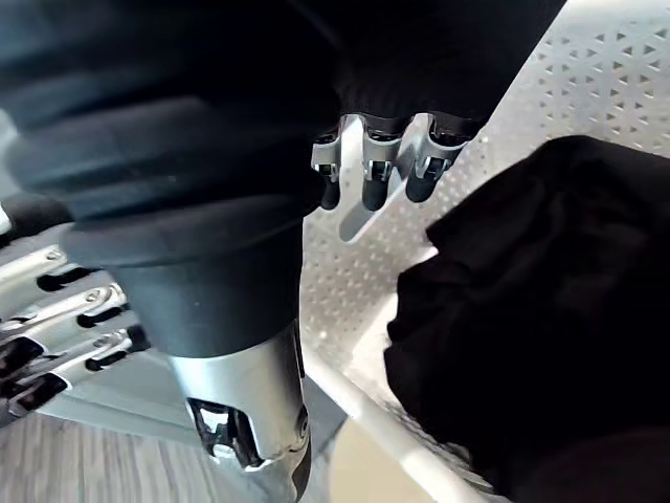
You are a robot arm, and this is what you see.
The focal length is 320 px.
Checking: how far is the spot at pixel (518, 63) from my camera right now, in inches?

Close to 2.7 inches.

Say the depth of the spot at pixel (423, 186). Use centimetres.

It's roughly 15.6 centimetres from the lens.

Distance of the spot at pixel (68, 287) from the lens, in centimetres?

The depth is 13.2 centimetres.

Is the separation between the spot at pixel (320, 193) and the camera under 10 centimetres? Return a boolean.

true

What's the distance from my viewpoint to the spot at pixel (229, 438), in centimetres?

Approximately 7.4 centimetres.

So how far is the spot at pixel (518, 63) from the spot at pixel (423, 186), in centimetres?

Looks like 8.8 centimetres.

